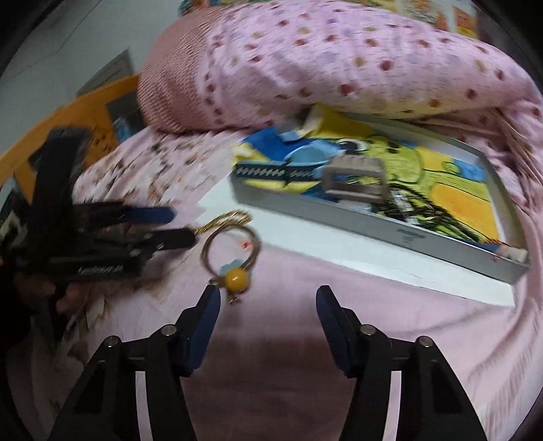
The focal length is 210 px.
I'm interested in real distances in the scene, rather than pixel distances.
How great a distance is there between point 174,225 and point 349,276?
7.24 inches

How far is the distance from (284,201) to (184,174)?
18.3 cm

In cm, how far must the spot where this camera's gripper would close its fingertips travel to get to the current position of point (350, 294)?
5.9

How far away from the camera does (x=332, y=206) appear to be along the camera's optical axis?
16.3 cm

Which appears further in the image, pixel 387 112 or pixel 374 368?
pixel 387 112

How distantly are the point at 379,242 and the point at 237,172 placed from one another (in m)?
0.147

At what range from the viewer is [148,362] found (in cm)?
5.4

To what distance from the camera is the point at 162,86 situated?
12.13 inches

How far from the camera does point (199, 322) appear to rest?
81 millimetres

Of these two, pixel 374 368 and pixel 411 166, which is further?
pixel 411 166

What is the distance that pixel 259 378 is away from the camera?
0.107 meters

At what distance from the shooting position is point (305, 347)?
0.118 meters

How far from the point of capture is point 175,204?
9.52 inches

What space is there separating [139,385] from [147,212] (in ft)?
0.545

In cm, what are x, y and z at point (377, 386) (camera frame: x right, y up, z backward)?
(3.4, -4.6, -4.5)

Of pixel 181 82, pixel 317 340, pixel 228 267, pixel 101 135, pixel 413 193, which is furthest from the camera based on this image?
pixel 101 135

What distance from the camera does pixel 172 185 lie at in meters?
0.274

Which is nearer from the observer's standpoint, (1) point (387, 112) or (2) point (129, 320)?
(2) point (129, 320)

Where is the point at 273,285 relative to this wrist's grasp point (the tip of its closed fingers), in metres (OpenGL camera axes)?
(0.003, 0.000, -0.023)

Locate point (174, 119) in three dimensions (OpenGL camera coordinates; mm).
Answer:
(-207, 261, -376)

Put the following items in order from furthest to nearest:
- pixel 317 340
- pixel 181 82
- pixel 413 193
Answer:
pixel 181 82 → pixel 413 193 → pixel 317 340

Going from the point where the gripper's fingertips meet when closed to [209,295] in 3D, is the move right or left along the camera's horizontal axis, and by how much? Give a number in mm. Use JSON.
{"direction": "left", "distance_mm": 31}

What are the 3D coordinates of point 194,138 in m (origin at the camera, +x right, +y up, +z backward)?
(-0.156, 0.210, -0.395)

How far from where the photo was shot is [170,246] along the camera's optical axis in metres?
0.157

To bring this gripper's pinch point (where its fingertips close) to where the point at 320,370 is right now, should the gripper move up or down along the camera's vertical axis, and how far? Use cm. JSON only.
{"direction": "down", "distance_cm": 4.5}

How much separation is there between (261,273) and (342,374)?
0.315 feet

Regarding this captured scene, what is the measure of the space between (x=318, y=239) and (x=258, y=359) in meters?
0.109
